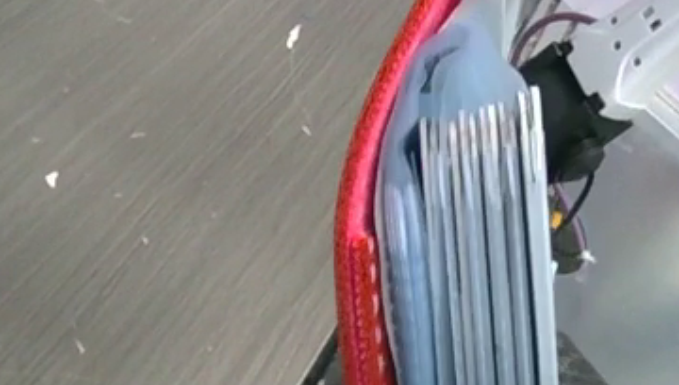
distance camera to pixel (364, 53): 700 mm
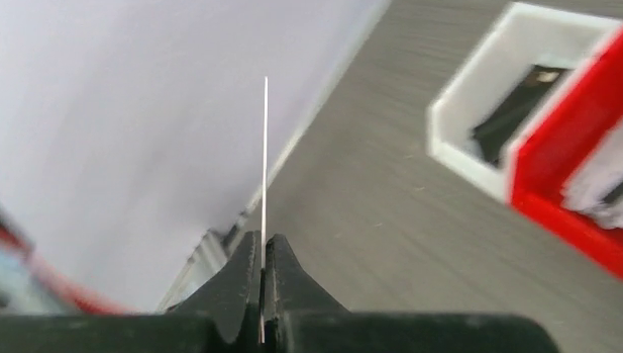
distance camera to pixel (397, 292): 530 mm
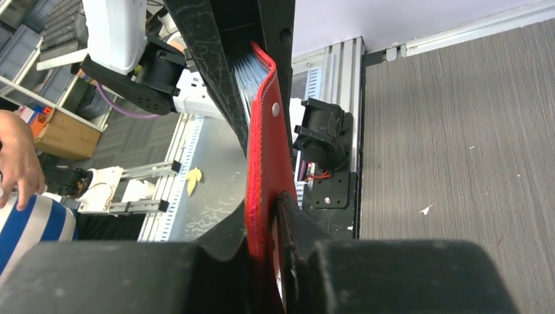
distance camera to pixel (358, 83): 601 mm
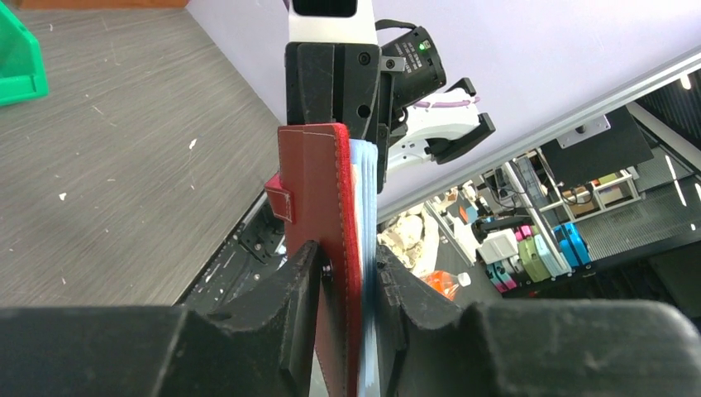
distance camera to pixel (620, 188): 4497 mm
